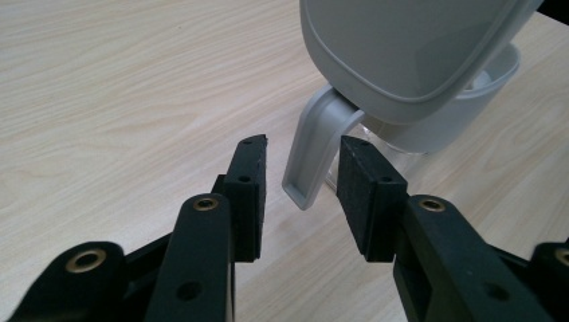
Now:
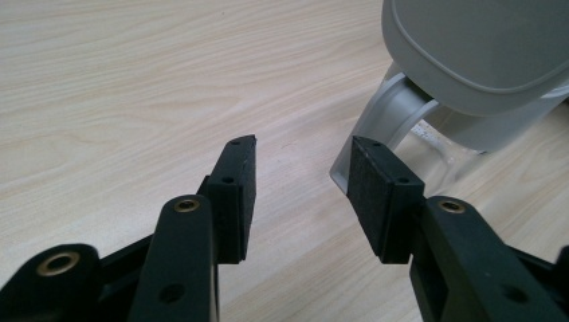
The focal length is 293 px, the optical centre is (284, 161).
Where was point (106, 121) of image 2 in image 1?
[60, 153]
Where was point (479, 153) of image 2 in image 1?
[423, 154]
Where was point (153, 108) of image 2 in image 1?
[108, 134]
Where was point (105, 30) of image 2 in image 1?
[57, 57]
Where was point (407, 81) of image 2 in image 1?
[335, 91]
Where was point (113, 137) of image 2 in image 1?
[67, 169]
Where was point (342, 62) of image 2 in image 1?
[302, 66]
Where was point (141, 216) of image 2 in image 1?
hidden
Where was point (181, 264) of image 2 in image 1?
on the gripper
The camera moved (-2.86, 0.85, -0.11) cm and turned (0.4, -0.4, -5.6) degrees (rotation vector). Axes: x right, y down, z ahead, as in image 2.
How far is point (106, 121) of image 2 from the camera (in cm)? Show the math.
Same point in image 1: (60, 153)
Lens distortion: small
Without the rotation = (60, 153) rotated by (-0.4, 0.4, 5.6) degrees = (65, 133)
Parallax in x = 65 - 106 = -41 px
Pixels from centre = 65 - 284 = -219 px
Depth = (focal length × move right - pixels from centre × move ahead) / parallax = (293 × (-2.86) - (-219) × (-0.11)) / (-41) = (-837.98 - 24.09) / (-41) = -862.07 / (-41) = 21.0 cm
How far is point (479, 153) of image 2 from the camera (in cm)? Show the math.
Same point in image 1: (423, 154)
Lens distortion: small
Without the rotation = (423, 154) rotated by (-0.4, 0.4, 5.6) degrees = (425, 170)
Parallax in x = 425 - 479 = -54 px
Pixels from centre = 425 - 284 = 141 px
Depth = (focal length × move right - pixels from centre × move ahead) / parallax = (293 × (-2.86) - 141 × (-0.11)) / (-54) = (-837.98 - (-15.51)) / (-54) = -822.47 / (-54) = 15.2 cm
